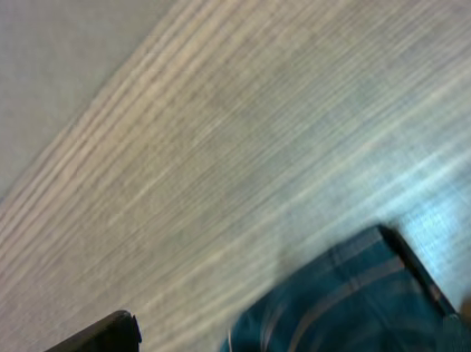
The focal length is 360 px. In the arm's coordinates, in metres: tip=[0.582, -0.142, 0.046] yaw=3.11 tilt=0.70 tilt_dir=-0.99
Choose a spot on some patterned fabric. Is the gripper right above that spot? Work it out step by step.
Patterned fabric: at (332, 340)
Where the gripper would land: (343, 305)
Gap right in the picture ~ -0.005 m
Gap up in the picture ~ -0.014 m
Picture right, in the arm's axes = (cos(yaw), sin(yaw)) = (cos(3.11), sin(3.11)) = (-1.000, 0.032)
Picture up, in the arm's axes = (-sin(yaw), cos(yaw)) = (-0.032, -1.000)
Move = gap right * picture right + gap up * picture up = -0.005 * (-1.000, 0.032) + (-0.014) * (-0.032, -1.000) = (0.005, 0.014) m
Goal = tip + move = (0.582, -0.142) + (0.005, 0.014) = (0.587, -0.128) m
Distance to move = sqrt(0.005**2 + 0.014**2) = 0.015 m
Lined up (within 0.02 m)? 0.015 < 0.02, so yes
